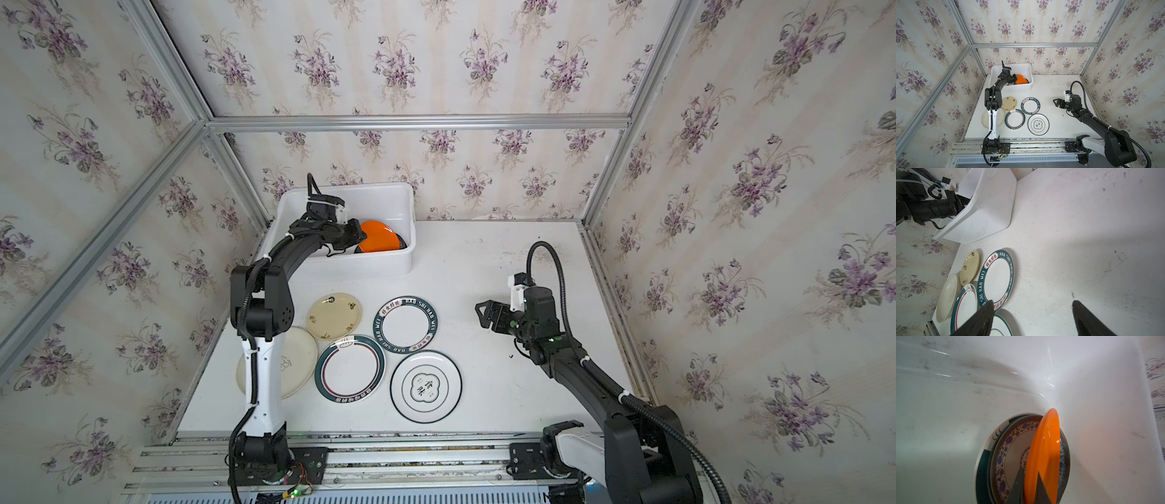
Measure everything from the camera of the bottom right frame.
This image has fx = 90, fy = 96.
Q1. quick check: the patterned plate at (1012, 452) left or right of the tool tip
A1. Left

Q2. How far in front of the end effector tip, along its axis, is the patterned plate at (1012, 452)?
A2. 4.7 cm

